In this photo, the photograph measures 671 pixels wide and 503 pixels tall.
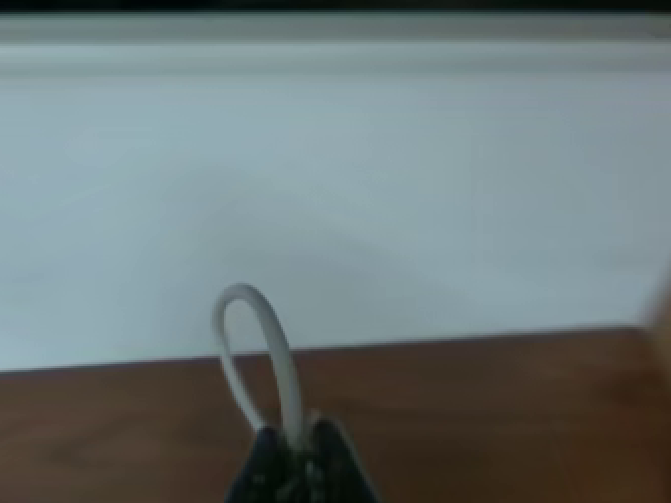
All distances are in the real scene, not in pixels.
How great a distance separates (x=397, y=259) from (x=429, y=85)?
0.640 ft

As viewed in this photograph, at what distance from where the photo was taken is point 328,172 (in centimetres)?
58.6

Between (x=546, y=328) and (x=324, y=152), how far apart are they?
409mm

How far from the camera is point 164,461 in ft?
2.100

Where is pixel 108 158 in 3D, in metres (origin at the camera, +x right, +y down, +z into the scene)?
(-0.184, -0.075, 0.517)

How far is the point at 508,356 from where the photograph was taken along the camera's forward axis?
0.798m

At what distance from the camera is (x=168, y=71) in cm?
48.6

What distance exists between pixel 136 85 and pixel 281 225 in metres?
0.190

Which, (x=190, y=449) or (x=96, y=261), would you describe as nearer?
(x=96, y=261)

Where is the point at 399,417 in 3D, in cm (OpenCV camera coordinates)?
(6.7, 17.9, 71.6)

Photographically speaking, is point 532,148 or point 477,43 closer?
point 477,43

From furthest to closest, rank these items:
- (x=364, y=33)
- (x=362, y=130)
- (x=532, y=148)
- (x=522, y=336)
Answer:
1. (x=522, y=336)
2. (x=532, y=148)
3. (x=362, y=130)
4. (x=364, y=33)

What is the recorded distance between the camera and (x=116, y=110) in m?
0.491

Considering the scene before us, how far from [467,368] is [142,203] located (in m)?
0.428

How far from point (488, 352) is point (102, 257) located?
0.461 metres

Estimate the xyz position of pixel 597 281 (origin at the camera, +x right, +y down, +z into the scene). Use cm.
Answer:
(30.0, 3.5, 78.1)

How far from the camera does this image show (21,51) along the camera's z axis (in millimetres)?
455

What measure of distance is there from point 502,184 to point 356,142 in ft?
0.533

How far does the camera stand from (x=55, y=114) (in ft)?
1.581

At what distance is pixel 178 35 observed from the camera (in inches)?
19.01

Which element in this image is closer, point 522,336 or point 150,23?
point 150,23

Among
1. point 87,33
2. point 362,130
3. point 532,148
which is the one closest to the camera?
point 87,33

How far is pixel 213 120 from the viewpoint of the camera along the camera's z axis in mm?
519
